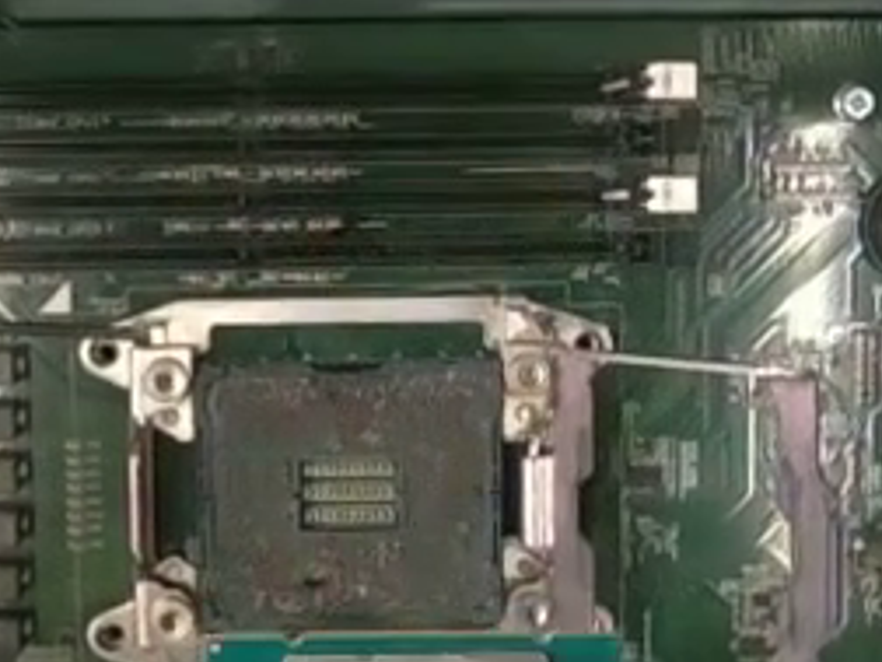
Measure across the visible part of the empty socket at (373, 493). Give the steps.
Actual size ≈ 5.7 cm
Edge pixels: (204, 493), (498, 493)
Apparent size = 498 - 204 = 294 px
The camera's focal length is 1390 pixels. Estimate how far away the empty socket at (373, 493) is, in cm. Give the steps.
Depth = focal length × actual size / apparent size = 1390 × 5.7 / 294 = 26.9 cm
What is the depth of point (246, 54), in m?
0.269
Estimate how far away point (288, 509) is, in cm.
27.1
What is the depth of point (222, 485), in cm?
27.1
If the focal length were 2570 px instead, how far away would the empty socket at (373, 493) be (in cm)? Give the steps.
Depth = focal length × actual size / apparent size = 2570 × 5.7 / 294 = 49.8 cm
